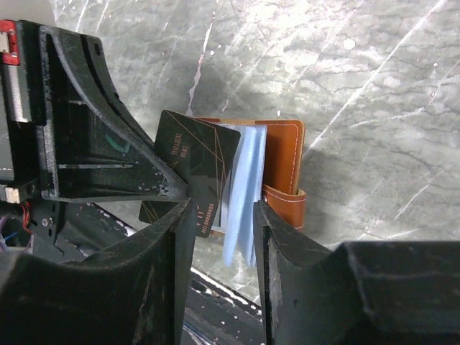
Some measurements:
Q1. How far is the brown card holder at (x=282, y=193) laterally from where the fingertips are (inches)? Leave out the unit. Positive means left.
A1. -1.2

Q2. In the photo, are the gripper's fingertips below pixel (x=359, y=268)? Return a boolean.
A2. False

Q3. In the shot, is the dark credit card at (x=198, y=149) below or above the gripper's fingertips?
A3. Above

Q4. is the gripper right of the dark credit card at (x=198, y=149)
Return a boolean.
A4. True

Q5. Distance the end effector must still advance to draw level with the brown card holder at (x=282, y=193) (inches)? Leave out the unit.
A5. 0.5

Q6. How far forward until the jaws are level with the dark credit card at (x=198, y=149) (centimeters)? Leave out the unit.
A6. 4.9

